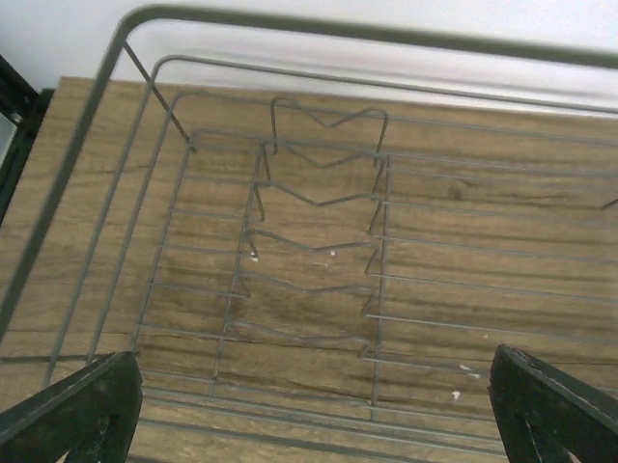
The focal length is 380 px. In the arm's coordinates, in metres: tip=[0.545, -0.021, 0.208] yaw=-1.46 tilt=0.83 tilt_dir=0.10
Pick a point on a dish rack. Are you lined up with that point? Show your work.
Dish rack: pixel (331, 251)
Where the gripper would land if lowered vertically: (312, 385)
Offset right in the image ≈ 0.016 m
Offset up in the image ≈ 0.101 m
Image right, in the arm's axes = (cos(yaw), sin(yaw)) = (cos(-1.46), sin(-1.46)) = (0.111, -0.994)
Image up, in the arm's axes = (-sin(yaw), cos(yaw)) = (0.994, 0.111)
Move = offset right · image right + offset up · image up = 0.016 · (0.111, -0.994) + 0.101 · (0.994, 0.111) = (0.102, -0.005) m
New position = tip + move = (0.545, -0.021) + (0.102, -0.005) = (0.647, -0.026) m
Distance to move = √(0.102² + (-0.005)²) = 0.102 m
Lined up (within 0.02 m)? 0.102 ≥ 0.02, so no
